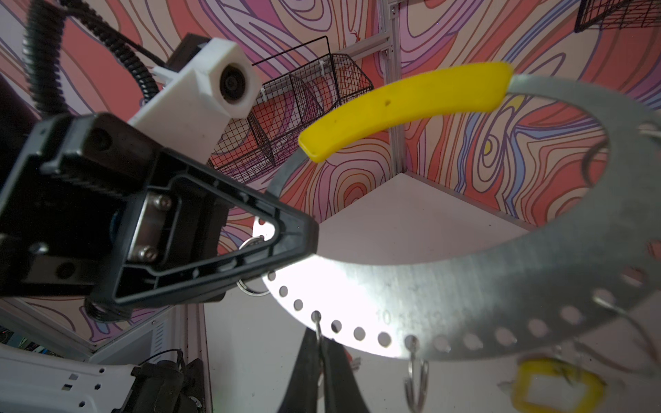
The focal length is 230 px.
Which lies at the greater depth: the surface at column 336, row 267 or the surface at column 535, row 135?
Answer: surface at column 535, row 135
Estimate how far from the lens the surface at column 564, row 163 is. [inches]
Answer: 17.1
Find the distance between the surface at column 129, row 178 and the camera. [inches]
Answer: 3.9
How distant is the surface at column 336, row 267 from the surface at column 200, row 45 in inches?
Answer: 5.7
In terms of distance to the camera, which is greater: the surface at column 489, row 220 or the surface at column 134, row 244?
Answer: surface at column 489, row 220
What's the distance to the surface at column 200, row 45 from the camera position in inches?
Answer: 5.4
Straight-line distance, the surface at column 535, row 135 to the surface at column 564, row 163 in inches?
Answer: 2.7
